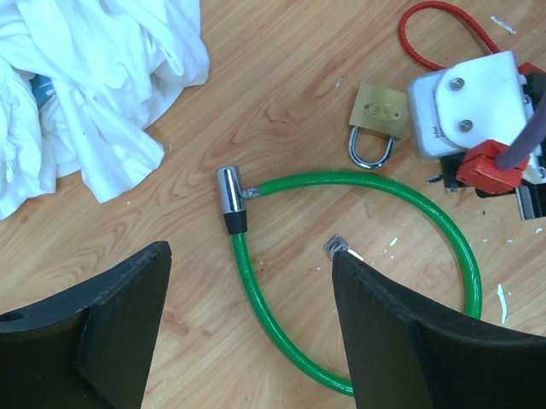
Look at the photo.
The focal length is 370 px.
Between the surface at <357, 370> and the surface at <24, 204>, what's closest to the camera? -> surface at <357, 370>
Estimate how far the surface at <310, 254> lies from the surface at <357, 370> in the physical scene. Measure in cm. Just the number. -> 21.9
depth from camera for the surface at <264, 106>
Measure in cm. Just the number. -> 33.9
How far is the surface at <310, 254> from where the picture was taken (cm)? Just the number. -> 33.1
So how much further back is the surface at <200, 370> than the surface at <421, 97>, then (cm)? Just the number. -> 14.8
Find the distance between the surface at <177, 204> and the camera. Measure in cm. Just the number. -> 33.4
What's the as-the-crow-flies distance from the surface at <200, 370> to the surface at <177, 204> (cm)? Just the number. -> 15.2
